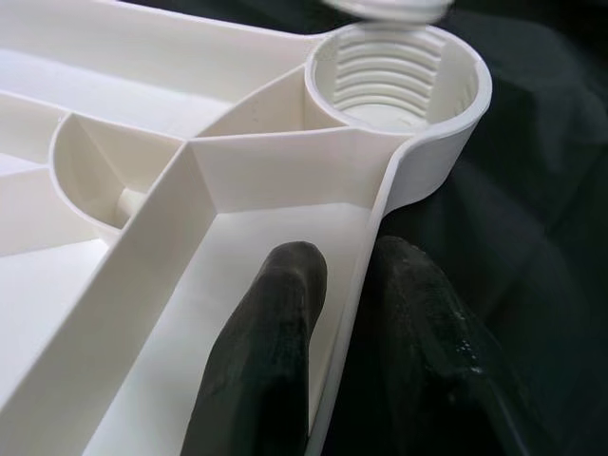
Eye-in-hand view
Between the point at 387,300 and the point at 572,182, the one more in the foreground is the point at 387,300.
As the crow flies, the point at 447,235 to the point at 572,182 is 0.060 m.
The range from the camera to the point at 447,235 is 0.143 m.
From the point at 560,303 to the point at 274,157 it is 0.106 m.
Relative to the camera, the point at 563,351 sits at a depth of 0.119 m.
